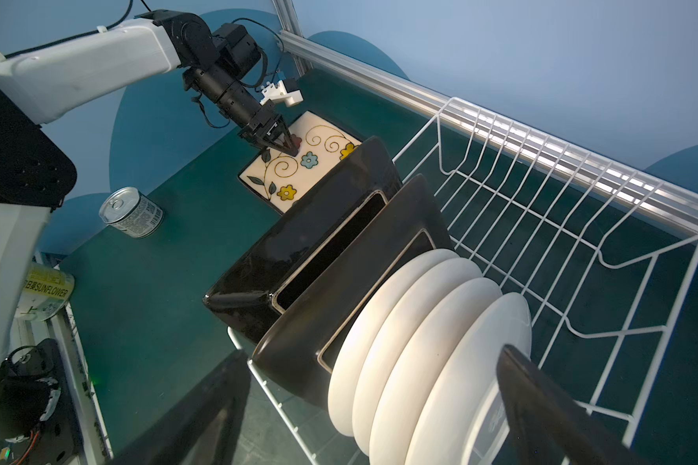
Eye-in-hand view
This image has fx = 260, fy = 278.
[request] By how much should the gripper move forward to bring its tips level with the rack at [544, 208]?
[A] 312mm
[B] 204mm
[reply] A
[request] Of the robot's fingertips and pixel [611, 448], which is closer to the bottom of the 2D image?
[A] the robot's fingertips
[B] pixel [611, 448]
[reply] B
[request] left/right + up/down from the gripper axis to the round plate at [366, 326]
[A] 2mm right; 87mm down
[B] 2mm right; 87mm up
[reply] A
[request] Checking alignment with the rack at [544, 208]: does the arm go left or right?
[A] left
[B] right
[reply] B
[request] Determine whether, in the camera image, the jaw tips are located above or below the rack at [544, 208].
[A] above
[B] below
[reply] B
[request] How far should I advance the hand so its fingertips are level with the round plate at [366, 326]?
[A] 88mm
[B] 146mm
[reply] A
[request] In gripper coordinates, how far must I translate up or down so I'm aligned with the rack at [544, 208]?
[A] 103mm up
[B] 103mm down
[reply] B
